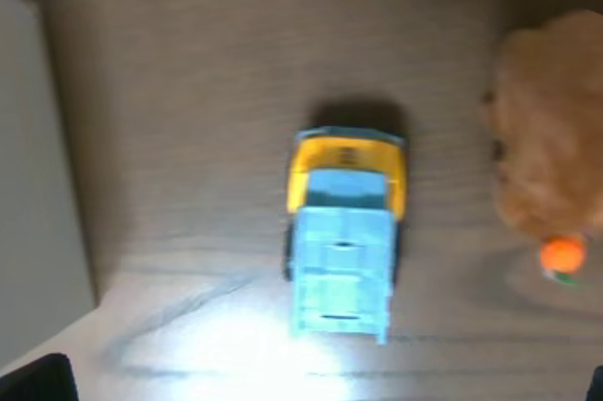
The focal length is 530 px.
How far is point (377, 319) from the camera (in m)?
0.25
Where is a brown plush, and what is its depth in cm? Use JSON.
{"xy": [590, 99], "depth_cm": 22.1}
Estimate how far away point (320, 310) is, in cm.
25.2
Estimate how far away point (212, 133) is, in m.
0.31
